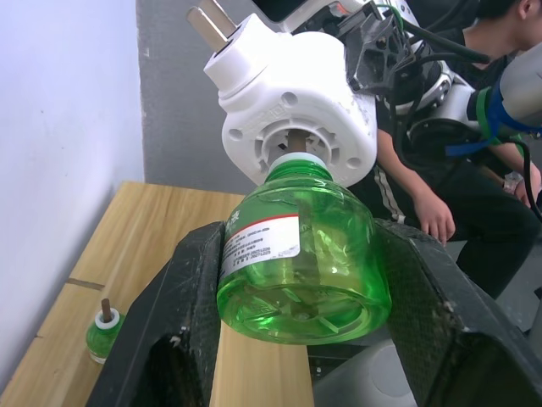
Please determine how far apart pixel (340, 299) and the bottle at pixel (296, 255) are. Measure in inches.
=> Roughly 0.5 in.
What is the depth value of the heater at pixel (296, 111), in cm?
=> Somewhere near 11.4 cm.
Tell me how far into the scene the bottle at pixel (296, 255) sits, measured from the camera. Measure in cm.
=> Estimated at 7.2 cm.
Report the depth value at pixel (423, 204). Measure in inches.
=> Estimated at 34.1 in.
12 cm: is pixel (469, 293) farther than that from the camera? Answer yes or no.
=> no
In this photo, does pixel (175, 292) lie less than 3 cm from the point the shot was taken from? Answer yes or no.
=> no
